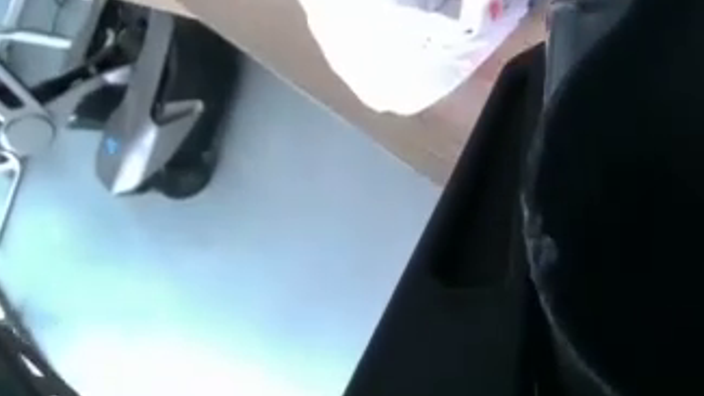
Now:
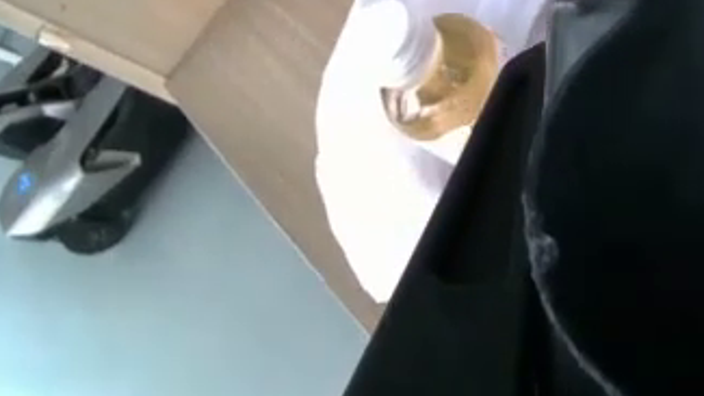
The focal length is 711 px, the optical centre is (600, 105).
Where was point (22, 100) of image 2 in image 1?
[85, 74]
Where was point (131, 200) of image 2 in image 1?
[207, 141]
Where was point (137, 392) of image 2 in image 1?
[261, 302]
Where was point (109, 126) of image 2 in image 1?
[165, 79]
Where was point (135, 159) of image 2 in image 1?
[198, 105]
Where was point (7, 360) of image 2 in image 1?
[149, 299]
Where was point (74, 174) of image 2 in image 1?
[150, 128]
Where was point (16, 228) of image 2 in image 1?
[117, 187]
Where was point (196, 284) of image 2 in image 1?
[283, 202]
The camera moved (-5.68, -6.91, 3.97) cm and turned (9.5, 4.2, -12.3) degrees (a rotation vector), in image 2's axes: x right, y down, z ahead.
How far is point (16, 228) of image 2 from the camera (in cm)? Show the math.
Same point in image 1: (117, 187)
Lens distortion: too large to triangulate
Depth ~ 150.8 cm
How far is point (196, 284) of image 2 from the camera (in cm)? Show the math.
Same point in image 1: (283, 202)
Lens distortion: small
Without the rotation = (283, 202) rotated by (-9.5, -4.2, 12.3) degrees = (180, 249)
Parallax in y = 249 - 284 = -35 px
Pixels from centre = 249 - 105 = 144 px
Depth = (focal length * move down - pixels from centre * move ahead) / parallax = (711 * (-6.91) - 144 * 3.97) / (-35) = (-4913.01 - 571.68) / (-35) = -5484.69 / (-35) = 156.7 cm
